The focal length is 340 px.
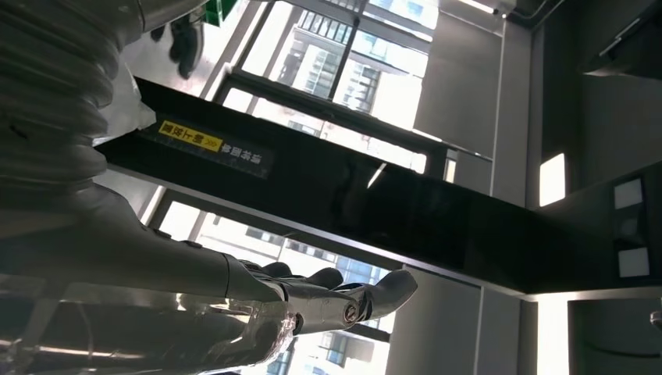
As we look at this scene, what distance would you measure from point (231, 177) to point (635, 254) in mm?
520

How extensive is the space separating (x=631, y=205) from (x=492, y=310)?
2.842 metres

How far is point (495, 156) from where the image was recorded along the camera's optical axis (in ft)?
10.969

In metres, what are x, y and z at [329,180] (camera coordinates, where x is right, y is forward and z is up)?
(-0.001, 0.510, 0.016)

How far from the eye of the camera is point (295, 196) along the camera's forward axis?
492 millimetres

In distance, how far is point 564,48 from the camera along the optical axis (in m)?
3.580

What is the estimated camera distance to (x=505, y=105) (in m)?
3.540

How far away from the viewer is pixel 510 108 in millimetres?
3539

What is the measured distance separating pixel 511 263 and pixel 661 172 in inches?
8.81

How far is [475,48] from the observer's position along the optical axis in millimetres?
3698

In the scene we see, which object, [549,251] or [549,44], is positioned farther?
[549,44]

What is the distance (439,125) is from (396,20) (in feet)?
4.139

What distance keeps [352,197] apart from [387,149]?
106.01 inches

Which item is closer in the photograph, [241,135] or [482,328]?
[241,135]

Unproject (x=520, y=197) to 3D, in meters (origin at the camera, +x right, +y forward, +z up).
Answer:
(1.857, 3.267, -0.057)

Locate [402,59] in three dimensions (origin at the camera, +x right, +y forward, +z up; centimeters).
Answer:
(75.0, 348.8, 137.0)

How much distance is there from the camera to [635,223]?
0.407m

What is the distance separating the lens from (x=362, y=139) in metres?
3.107

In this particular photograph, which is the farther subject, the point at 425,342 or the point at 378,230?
the point at 425,342

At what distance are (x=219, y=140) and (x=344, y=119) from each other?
8.700 ft

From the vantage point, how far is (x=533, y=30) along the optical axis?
3862 millimetres
